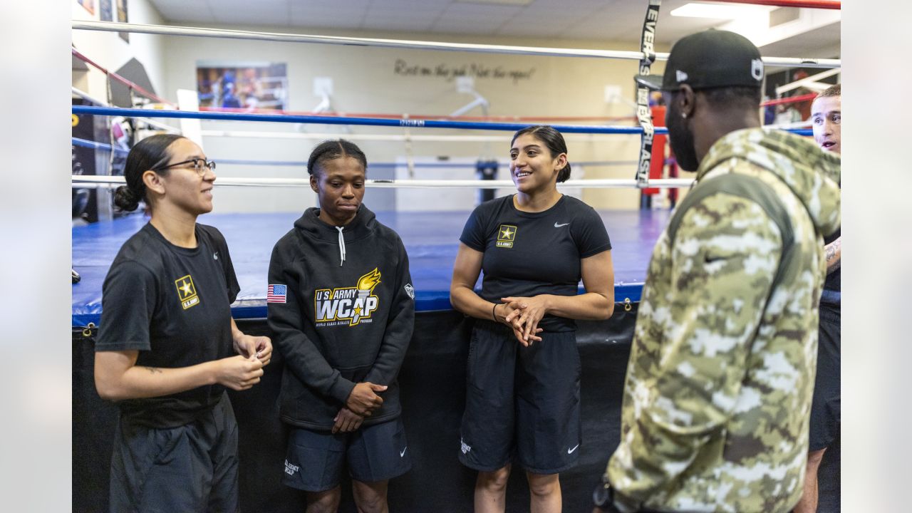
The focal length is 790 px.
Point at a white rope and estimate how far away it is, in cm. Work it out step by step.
Pixel: (406, 42)
Opposite edges: (72, 26), (838, 64)
Apparent size = sqrt((838 - 72)**2 + (64 - 26)**2) = 767 px
Actual size ~ 274.2 cm
Distance from the camera = focal length * actual size / apparent size = 790 * 274.2 / 767 = 282.4 cm
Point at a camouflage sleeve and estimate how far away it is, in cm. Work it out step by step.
Pixel: (694, 341)
Opposite edges: (637, 500), (743, 199)
Apparent size = sqrt((743 - 637)**2 + (500 - 199)**2) = 319 px
Actual size ~ 62.0 cm
Distance from the camera = focal length * actual size / apparent size = 790 * 62.0 / 319 = 153.5 cm
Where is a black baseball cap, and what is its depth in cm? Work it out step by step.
Pixel: (710, 63)
Opposite edges: (637, 75), (759, 55)
Apparent size = sqrt((759 - 637)**2 + (75 - 55)**2) = 124 px
Actual size ~ 25.7 cm
Distance from the camera = focal length * actual size / apparent size = 790 * 25.7 / 124 = 163.7 cm
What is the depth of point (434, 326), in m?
2.819
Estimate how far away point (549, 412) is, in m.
2.520
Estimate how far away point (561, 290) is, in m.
2.552
